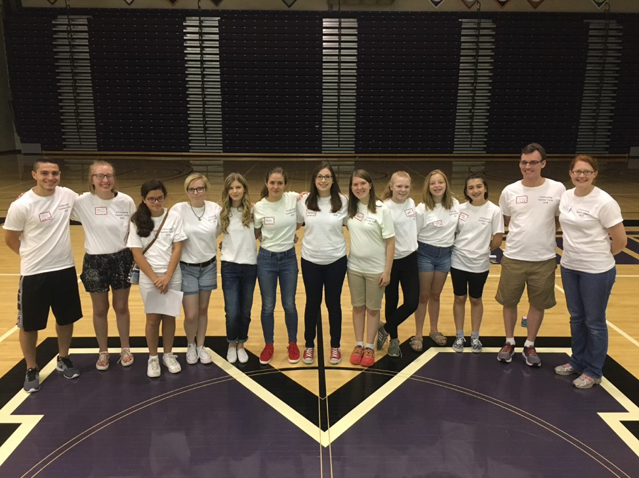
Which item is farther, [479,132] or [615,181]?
[479,132]

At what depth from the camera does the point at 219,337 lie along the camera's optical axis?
457 cm

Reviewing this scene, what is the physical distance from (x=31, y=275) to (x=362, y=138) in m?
13.5

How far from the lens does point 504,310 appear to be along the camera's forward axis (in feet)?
13.6

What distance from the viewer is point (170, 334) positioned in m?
3.90

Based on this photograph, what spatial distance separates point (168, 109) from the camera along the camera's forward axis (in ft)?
52.1

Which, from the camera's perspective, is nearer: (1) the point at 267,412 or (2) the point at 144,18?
(1) the point at 267,412

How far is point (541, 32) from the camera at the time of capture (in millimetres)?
15328

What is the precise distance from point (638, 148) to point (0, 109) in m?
20.0

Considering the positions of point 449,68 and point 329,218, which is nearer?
point 329,218

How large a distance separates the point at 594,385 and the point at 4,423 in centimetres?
407

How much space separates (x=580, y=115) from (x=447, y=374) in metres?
14.7

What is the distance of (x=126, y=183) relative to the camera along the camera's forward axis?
11.5m

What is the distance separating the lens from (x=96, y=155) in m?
16.1

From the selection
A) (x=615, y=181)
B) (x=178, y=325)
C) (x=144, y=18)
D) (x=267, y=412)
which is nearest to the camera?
(x=267, y=412)

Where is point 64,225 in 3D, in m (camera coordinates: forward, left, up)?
(3.59, 1.77, 0.10)

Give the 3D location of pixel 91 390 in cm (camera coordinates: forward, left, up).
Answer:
(371, 163, -109)

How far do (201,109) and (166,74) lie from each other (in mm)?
1443

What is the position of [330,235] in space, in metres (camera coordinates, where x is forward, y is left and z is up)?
(3.80, -0.08, 0.02)

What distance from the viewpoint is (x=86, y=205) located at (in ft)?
12.0

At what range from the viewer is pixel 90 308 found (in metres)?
5.20

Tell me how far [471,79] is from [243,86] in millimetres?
6926

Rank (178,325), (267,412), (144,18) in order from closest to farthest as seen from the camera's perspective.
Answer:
(267,412), (178,325), (144,18)
